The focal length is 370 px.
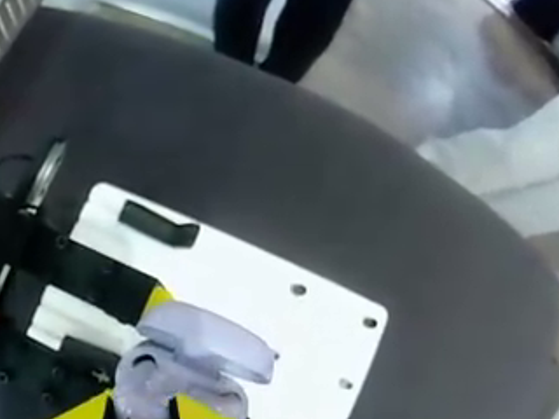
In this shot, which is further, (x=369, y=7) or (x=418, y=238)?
(x=369, y=7)

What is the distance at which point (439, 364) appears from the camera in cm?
34.6

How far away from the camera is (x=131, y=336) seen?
26.4cm

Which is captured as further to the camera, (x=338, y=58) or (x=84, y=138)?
(x=338, y=58)

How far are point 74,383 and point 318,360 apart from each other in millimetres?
230

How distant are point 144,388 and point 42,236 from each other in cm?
7.1

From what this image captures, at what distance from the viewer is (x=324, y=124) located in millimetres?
373

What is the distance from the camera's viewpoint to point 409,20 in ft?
5.09

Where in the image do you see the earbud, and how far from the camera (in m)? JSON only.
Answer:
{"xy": [138, 388], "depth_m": 0.096}

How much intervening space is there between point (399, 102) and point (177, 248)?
1.29 metres

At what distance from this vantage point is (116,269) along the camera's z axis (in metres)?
0.12

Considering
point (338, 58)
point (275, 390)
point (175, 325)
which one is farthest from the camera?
point (338, 58)

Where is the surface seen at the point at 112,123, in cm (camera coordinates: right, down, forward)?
(-14.7, -8.4, 31.1)

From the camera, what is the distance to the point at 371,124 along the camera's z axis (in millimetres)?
393

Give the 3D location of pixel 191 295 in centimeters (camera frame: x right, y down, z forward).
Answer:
(-7.0, 7.0, 28.6)

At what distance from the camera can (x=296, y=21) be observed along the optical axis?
836mm

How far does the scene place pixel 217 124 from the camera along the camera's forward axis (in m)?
0.34

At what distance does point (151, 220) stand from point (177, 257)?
0.04m
